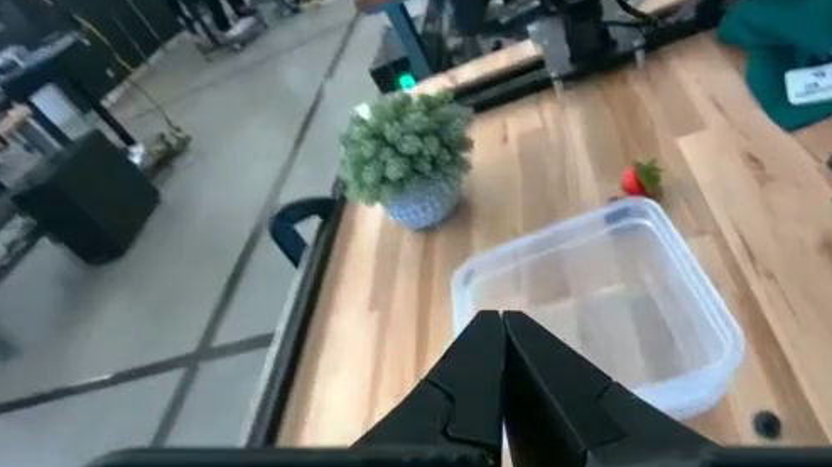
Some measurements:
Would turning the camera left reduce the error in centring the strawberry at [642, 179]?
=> no
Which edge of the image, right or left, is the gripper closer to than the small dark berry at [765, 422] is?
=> left
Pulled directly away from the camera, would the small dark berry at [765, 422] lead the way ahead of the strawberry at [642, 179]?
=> no
